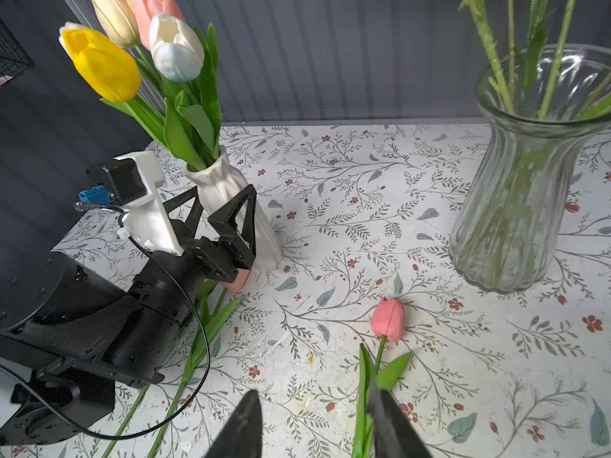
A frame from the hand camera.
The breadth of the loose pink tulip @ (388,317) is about 3.6 cm.
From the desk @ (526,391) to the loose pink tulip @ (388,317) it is 14.2 cm.
